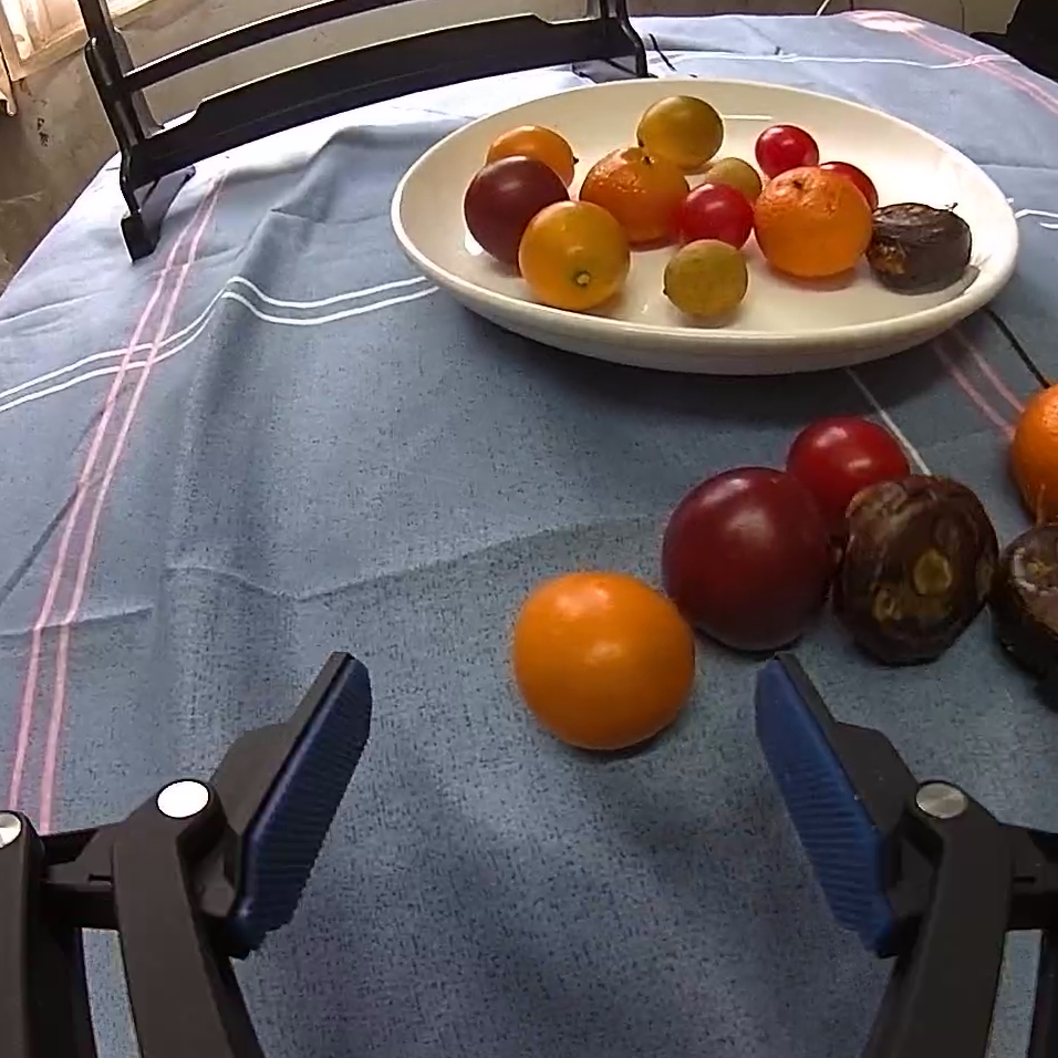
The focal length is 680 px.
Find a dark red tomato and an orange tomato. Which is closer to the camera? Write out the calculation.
Dark red tomato: at (715, 211), depth ≈ 22.7 cm
Orange tomato: at (599, 646), depth ≈ 12.3 cm
Compare the depths: 12.3 < 22.7
Closer to the camera: orange tomato
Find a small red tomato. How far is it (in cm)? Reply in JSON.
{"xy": [838, 457], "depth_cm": 15.3}
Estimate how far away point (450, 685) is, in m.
0.148
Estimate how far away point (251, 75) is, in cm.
88.5
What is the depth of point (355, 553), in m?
0.175
